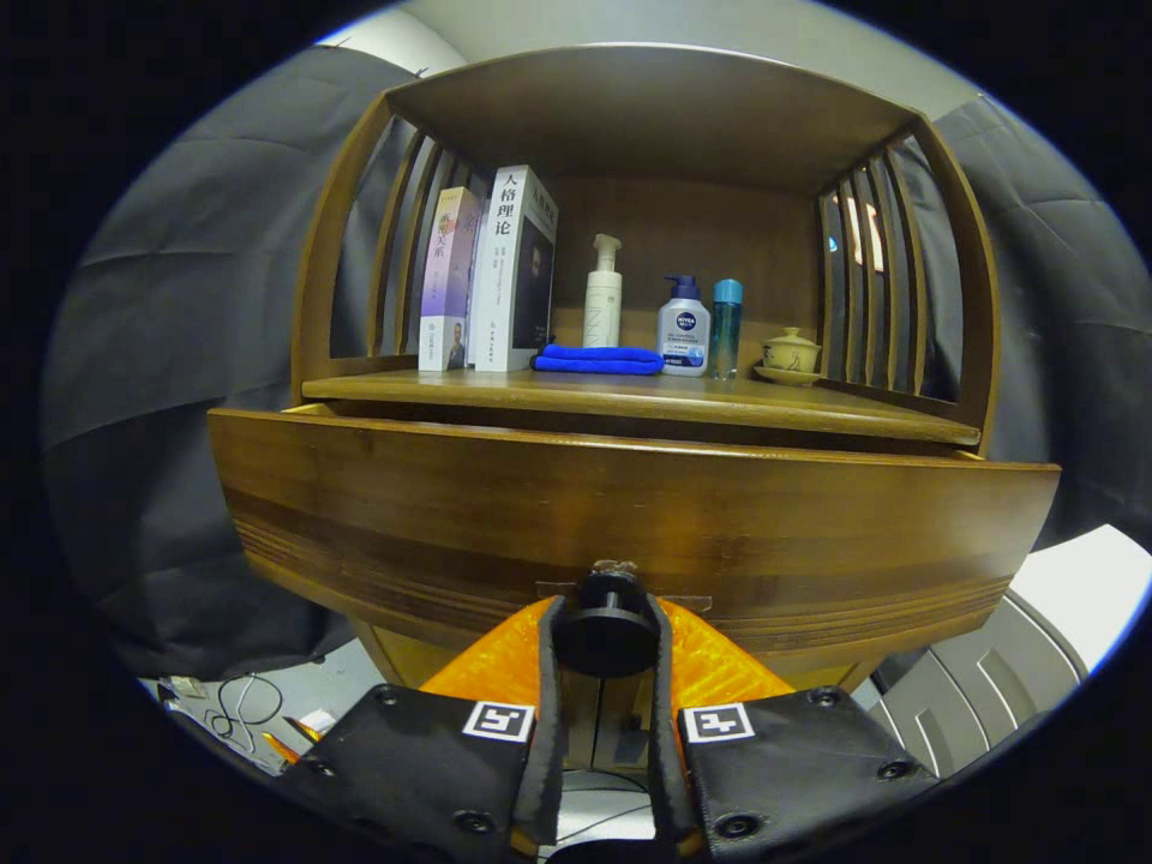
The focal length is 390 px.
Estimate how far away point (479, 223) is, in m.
0.364
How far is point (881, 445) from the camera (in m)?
0.224
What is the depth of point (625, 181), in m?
0.480
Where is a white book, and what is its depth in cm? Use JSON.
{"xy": [513, 280], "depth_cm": 34.4}
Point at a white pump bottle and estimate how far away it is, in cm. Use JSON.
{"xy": [603, 283], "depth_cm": 43.1}
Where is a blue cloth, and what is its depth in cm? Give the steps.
Location: (609, 361)
Edge pixels: (534, 358), (663, 362)
Apparent size = √((663 - 534)² + (362 - 358)²) = 129 px
Real size ≈ 13.4 cm
Depth = focal length × real size / apparent size = 390 × 13.4 / 129 = 40.5 cm
